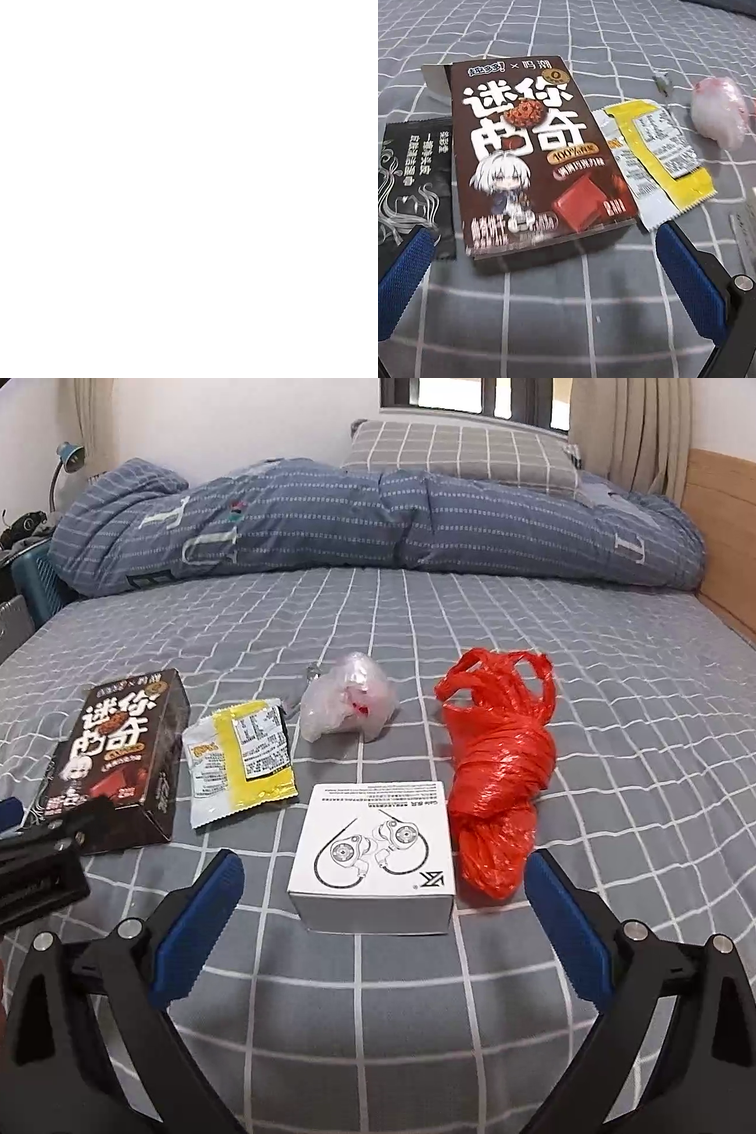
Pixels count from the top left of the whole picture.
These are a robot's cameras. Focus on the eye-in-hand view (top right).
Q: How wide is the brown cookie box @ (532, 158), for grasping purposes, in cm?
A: 8.9
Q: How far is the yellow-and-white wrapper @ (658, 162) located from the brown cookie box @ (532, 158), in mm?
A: 108
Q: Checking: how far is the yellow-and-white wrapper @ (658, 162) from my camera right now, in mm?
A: 202
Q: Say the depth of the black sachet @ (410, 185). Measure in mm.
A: 175
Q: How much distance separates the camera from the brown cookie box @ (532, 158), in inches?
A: 6.0
